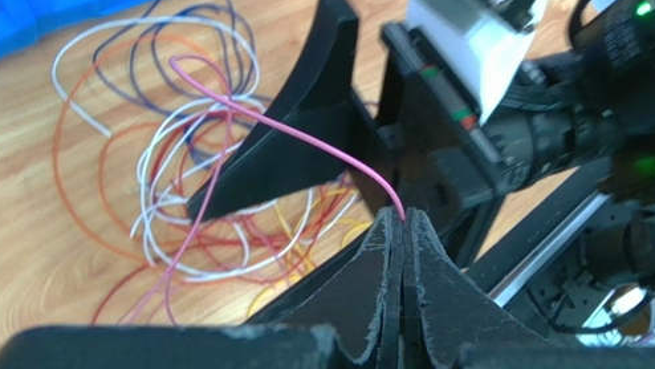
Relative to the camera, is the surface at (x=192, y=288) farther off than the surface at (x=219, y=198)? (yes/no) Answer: yes
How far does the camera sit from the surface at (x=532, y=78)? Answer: 9.1 in
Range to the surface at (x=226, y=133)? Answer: 18.6 in
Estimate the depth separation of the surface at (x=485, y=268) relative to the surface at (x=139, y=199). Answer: 4.1 in
